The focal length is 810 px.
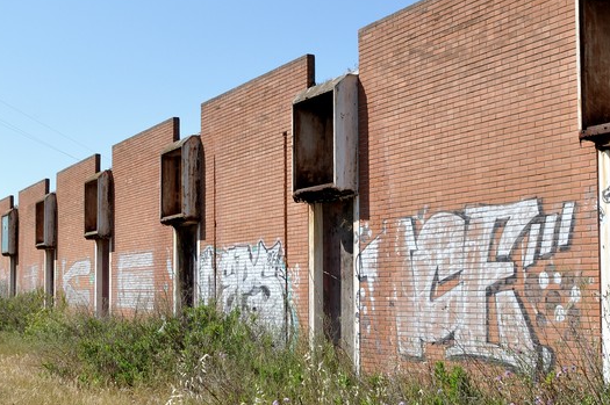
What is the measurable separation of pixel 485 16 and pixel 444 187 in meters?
1.83

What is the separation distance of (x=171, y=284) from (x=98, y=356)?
14.4 ft

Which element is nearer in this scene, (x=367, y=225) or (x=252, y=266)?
(x=367, y=225)

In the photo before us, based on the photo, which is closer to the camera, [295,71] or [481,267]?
[481,267]

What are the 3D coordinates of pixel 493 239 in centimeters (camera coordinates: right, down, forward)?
(186, 37, 797)

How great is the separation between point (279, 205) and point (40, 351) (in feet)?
16.3

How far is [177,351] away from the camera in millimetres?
11109

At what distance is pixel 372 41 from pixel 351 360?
4.02 m

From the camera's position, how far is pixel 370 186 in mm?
10068

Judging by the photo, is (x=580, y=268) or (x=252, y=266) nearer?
(x=580, y=268)

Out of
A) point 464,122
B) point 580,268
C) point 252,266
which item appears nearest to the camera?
point 580,268

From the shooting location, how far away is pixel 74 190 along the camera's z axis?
2163cm

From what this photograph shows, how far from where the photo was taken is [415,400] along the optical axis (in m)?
5.39

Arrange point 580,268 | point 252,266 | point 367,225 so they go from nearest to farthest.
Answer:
point 580,268 → point 367,225 → point 252,266

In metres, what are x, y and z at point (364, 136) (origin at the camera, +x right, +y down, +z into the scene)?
(0.76, -0.84, 10.31)

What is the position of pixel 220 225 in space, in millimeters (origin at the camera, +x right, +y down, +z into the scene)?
(-1467, 405, 13941)

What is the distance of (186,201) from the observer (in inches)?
580

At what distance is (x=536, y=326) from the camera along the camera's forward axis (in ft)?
24.2

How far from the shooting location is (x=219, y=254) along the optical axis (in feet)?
45.7

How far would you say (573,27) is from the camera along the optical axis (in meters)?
7.37

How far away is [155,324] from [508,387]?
7249 millimetres

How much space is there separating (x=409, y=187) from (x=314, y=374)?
269cm

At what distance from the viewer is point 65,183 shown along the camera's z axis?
889 inches
